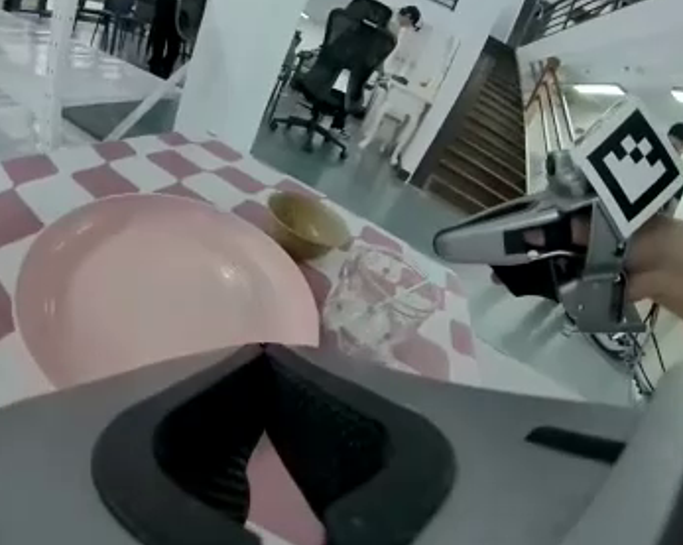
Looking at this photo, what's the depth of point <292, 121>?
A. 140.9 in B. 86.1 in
B.
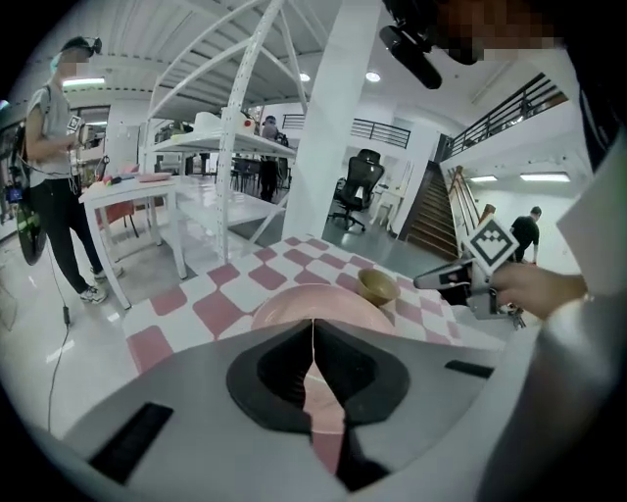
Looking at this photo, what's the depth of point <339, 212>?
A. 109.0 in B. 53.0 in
A.
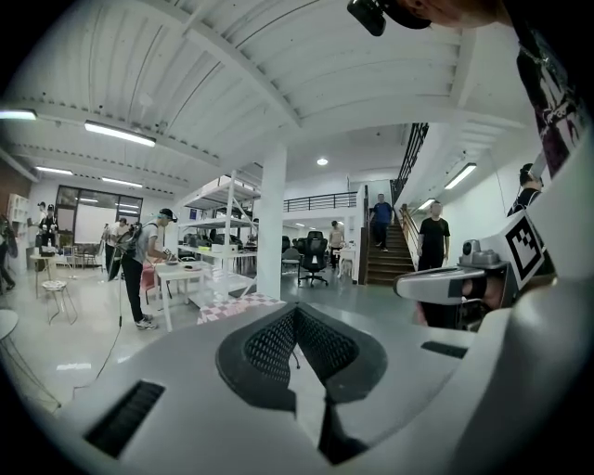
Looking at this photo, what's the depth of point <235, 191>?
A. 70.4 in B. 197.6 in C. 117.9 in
A.
